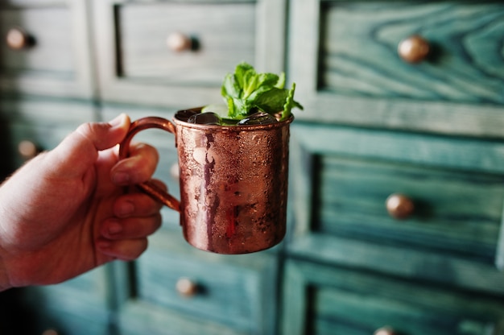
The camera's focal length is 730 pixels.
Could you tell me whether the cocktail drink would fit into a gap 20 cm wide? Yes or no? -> Yes
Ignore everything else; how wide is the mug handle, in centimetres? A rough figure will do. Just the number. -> 5
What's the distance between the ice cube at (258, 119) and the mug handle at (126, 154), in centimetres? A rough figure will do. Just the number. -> 15
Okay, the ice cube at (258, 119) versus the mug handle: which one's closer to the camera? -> ice cube
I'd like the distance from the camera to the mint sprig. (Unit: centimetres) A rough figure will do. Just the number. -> 52
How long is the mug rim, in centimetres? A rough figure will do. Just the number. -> 8
